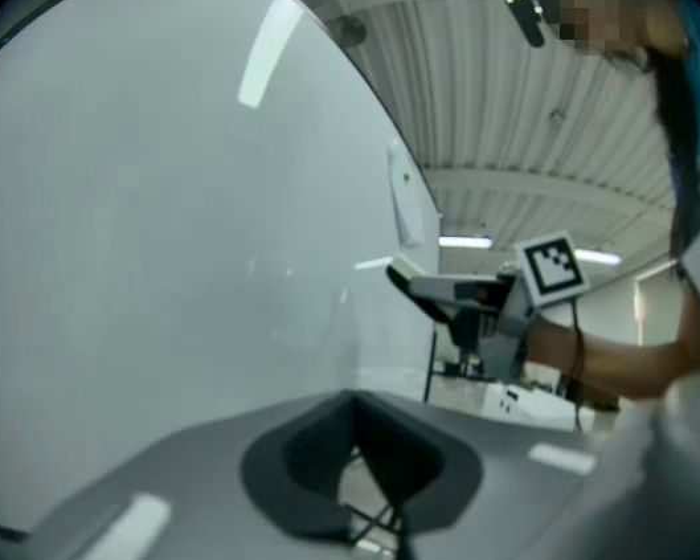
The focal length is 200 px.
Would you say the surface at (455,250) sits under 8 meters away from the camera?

yes

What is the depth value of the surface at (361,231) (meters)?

0.372 meters

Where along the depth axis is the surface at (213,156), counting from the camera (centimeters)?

16.6 centimeters

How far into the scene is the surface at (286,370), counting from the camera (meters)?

0.231 meters

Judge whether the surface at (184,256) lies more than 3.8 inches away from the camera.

yes

